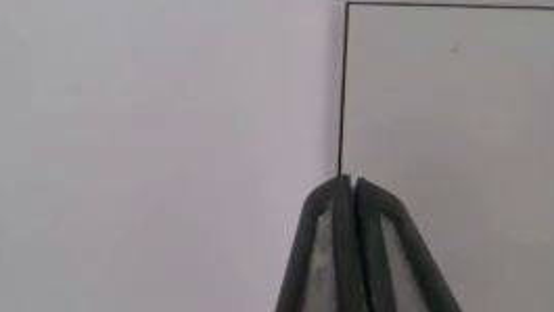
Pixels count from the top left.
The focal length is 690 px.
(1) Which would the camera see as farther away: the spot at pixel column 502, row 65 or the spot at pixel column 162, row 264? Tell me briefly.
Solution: the spot at pixel column 162, row 264
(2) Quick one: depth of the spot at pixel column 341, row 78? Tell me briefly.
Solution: Roughly 608mm from the viewpoint.
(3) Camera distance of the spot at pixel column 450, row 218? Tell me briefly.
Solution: Somewhere near 705mm.
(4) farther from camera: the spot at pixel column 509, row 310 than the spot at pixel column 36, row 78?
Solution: Nope
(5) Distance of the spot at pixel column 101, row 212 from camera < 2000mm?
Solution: Yep
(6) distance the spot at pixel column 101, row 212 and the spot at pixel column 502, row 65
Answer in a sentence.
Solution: It comes to 733mm.
